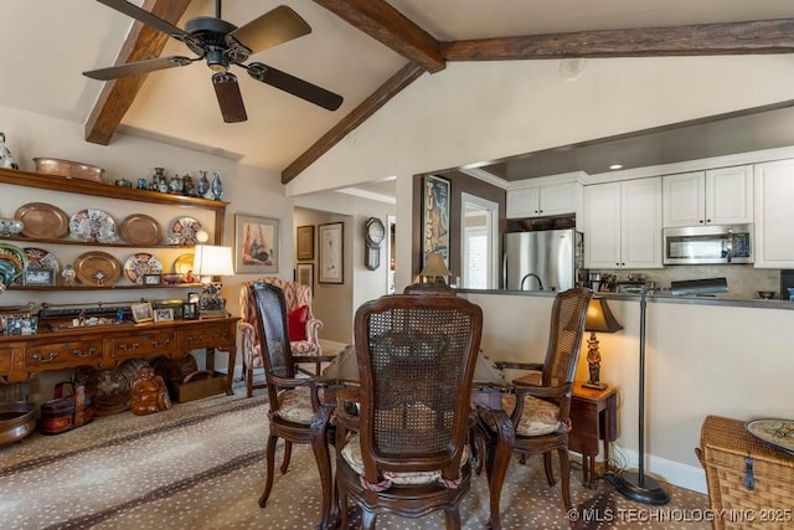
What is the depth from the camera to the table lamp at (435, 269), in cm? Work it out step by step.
Opposite edges: (419, 274), (451, 274)
Real span across the line of sight ≈ 28.0 cm
Span in the image = 451 − 419 = 32 px
Focal length ≈ 380 px
Depth = focal length × real span / span in the image = 380 × 28.0 / 32 = 332.5 cm
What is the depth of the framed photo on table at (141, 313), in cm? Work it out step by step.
Opposite edges: (131, 312), (153, 312)
Real span across the line of sight ≈ 20.2 cm
Span in the image = 153 − 131 = 22 px
Depth = focal length × real span / span in the image = 380 × 20.2 / 22 = 348.9 cm
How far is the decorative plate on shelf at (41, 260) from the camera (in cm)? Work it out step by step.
Opposite edges: (25, 257), (59, 262)
Real span across the line of sight ≈ 29.3 cm
Span in the image = √((59 − 25)² + (262 − 257)²) = 34 px
Depth = focal length × real span / span in the image = 380 × 29.3 / 34 = 327.5 cm
